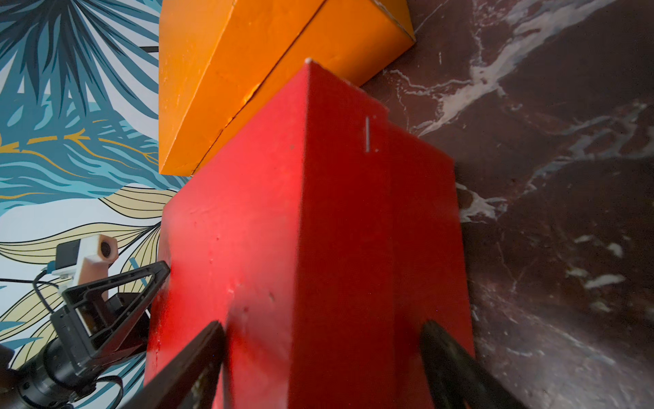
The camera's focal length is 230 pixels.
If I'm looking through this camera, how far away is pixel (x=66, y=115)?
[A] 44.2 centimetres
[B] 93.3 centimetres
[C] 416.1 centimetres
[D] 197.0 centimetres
A
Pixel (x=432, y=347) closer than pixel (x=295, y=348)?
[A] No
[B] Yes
A
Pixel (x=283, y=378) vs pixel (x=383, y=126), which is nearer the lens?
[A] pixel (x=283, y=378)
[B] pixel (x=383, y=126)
A
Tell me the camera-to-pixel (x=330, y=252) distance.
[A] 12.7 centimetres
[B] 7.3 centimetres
B
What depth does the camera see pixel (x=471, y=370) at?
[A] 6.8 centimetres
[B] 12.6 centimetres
A
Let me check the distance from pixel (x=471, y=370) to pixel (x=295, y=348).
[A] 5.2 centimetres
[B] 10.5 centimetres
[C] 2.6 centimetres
A
